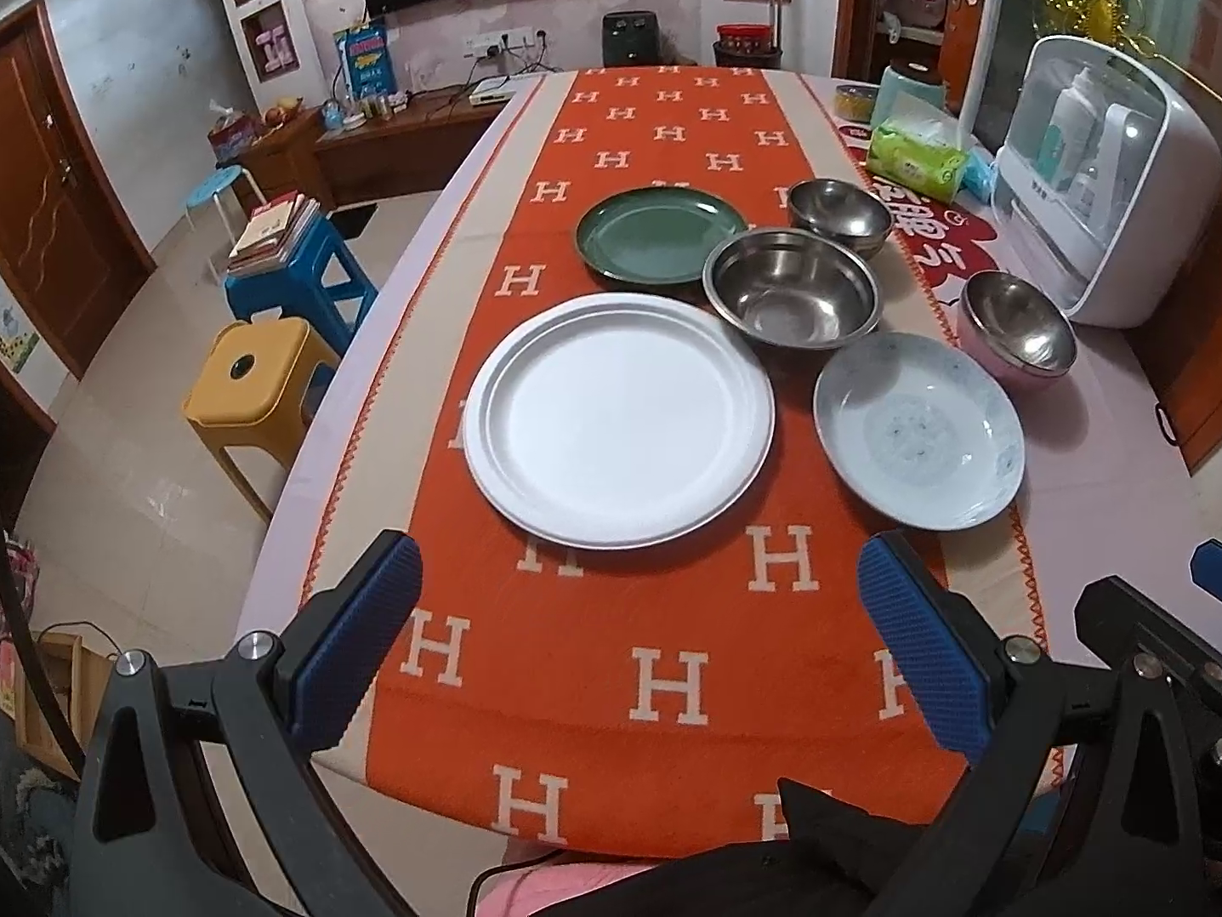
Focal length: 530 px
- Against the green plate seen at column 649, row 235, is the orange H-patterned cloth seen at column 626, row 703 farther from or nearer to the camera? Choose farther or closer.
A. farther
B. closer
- B.
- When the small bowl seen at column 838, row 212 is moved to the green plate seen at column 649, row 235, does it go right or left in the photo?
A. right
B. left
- B.
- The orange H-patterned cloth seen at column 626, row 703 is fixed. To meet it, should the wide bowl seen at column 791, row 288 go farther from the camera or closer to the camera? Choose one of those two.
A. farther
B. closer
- B.
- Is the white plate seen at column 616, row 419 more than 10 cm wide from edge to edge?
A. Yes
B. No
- A.
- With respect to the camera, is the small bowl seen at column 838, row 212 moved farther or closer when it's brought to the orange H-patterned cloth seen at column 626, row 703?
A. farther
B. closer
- B.
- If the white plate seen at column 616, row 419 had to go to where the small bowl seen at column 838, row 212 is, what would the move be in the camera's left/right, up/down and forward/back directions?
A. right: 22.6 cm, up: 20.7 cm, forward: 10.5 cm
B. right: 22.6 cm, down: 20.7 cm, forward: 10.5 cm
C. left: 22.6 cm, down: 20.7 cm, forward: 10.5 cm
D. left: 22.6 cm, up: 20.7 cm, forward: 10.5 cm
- A.
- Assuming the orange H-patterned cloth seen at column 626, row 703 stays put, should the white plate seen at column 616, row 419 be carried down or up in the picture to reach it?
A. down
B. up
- A.
